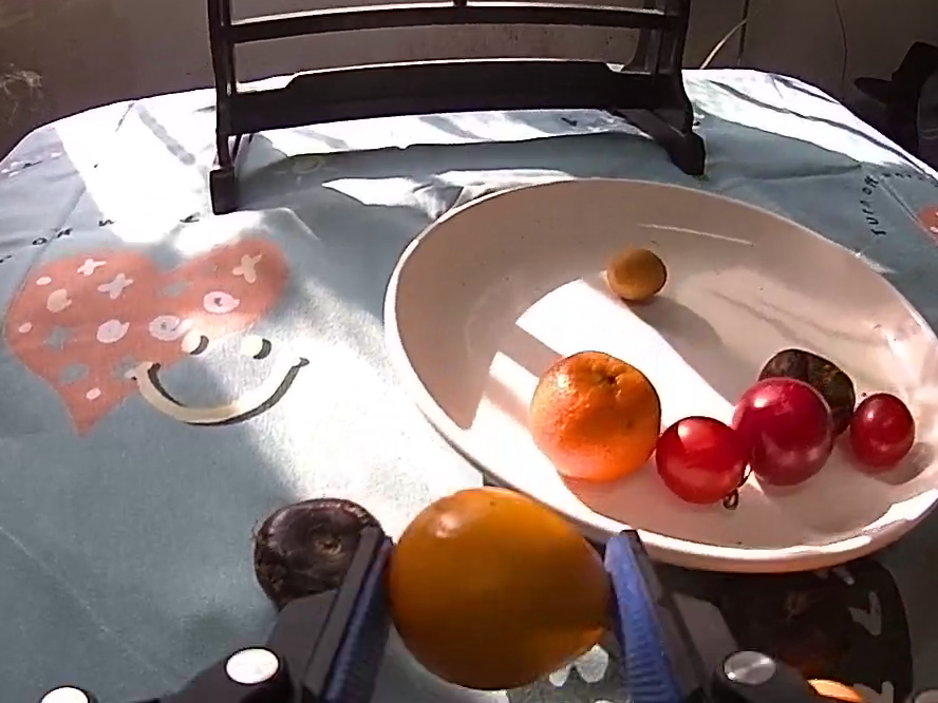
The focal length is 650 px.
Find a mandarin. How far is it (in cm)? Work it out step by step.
Location: (593, 415)
Edge pixels: (528, 418), (660, 418)
Size in pixels = 660 - 528 = 132 px
True size ≈ 4.4 cm
Distance = focal length * true size / size in pixels = 650 * 4.4 / 132 = 21.7 cm
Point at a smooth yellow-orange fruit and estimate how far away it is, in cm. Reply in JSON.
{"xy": [493, 603], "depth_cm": 10.3}
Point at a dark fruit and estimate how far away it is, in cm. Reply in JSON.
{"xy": [303, 550], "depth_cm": 18.7}
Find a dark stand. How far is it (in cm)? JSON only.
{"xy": [456, 92], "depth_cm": 45.3}
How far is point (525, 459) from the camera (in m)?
0.230
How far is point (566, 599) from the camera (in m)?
0.106
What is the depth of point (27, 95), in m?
0.734
